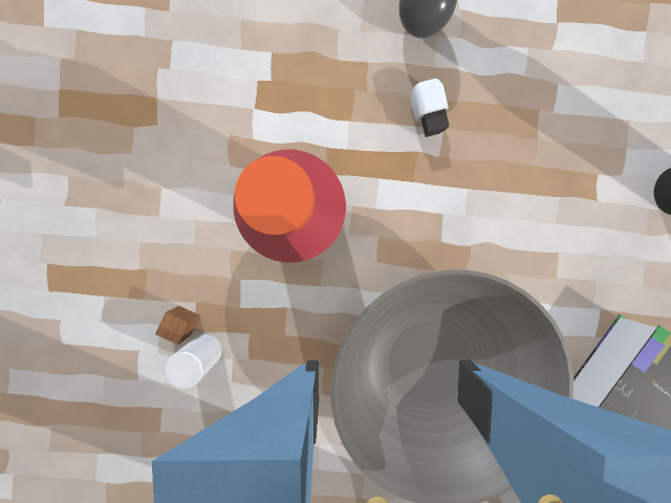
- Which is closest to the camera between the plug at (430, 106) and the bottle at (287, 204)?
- the bottle
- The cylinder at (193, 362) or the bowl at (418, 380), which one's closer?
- the cylinder
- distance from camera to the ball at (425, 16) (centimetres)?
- 20.1 centimetres
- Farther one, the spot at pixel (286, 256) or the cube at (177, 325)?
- the cube at (177, 325)
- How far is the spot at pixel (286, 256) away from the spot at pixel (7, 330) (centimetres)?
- 28.8 centimetres
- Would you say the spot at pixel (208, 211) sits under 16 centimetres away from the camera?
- no
